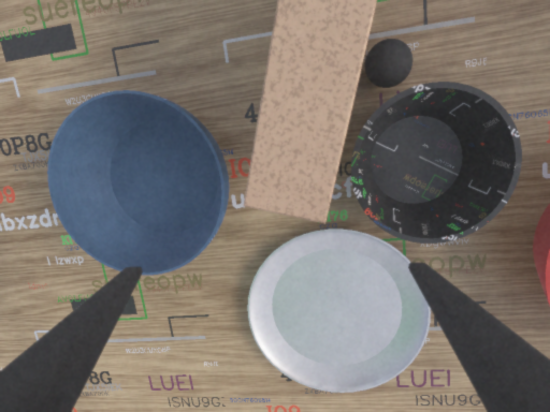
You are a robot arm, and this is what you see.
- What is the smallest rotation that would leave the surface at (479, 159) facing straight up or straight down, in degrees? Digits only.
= 70
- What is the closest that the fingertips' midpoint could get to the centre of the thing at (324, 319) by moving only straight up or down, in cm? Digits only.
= 8.7
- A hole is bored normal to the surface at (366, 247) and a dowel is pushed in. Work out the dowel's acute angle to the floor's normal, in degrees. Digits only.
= 23
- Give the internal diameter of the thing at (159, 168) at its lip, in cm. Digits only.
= 11.6
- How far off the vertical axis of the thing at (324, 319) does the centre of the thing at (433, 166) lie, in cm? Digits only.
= 12.6
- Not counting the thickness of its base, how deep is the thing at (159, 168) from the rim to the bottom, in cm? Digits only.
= 4.2
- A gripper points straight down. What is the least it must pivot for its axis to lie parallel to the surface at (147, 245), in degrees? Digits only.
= 29
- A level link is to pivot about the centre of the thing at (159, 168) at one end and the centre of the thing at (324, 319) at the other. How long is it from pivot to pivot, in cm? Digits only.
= 16.6
